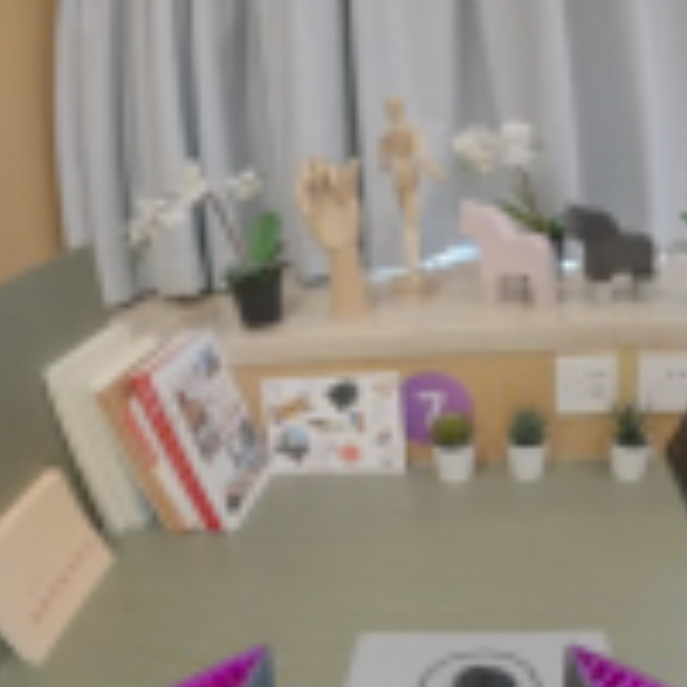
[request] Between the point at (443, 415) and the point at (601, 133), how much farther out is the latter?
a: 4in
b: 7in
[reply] b
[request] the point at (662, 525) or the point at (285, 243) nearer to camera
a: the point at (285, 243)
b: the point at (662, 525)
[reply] b
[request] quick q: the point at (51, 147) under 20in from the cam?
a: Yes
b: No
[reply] b
